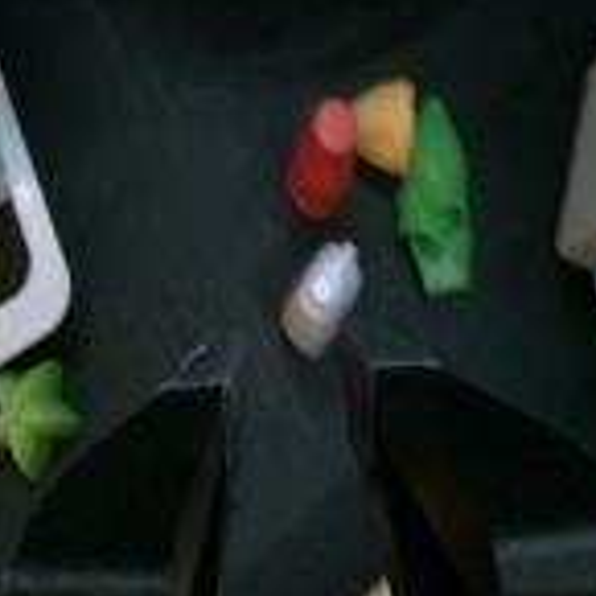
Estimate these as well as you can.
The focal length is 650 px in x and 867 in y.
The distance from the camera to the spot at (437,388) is 4.3 in.
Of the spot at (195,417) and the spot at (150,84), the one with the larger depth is the spot at (150,84).
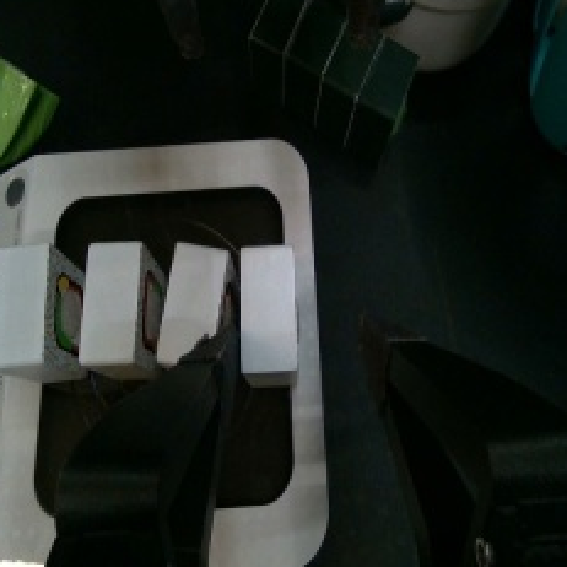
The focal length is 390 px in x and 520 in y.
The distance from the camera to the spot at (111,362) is 5.4 in.
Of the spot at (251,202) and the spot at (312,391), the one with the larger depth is the spot at (251,202).
